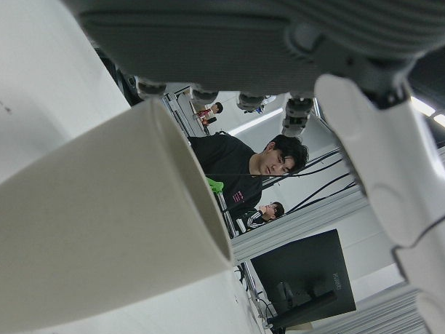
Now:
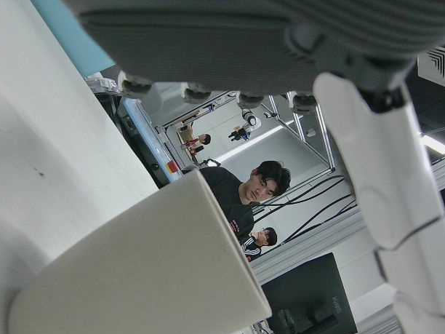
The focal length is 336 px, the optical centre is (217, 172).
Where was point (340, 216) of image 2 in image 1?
[347, 191]
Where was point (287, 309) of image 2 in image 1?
[286, 282]
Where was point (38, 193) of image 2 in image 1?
[1, 129]
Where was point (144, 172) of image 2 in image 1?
hidden
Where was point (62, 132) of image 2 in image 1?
[43, 73]
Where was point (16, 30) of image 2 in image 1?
out of view
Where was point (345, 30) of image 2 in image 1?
on the gripper
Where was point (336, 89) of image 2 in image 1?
on the gripper
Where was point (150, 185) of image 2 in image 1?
hidden
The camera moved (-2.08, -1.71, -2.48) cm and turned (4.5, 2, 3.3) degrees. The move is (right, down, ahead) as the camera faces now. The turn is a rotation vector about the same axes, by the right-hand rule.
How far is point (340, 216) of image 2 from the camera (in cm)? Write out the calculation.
Same point in image 1: (347, 191)
Lens distortion: small
Without the rotation = (347, 191) rotated by (-4.5, -2, -3.3) degrees = (336, 210)
Disparity in y = 210 - 216 = -6 px, too small to triangulate
Estimated depth ≈ 80.1 cm
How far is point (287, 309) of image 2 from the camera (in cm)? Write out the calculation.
Same point in image 1: (286, 282)
Lens distortion: small
Without the rotation = (286, 282) rotated by (-4.5, -2, -3.3) degrees = (283, 307)
Disparity in x = 283 - 287 = -4 px, too small to triangulate
Estimated depth ≈ 127.3 cm
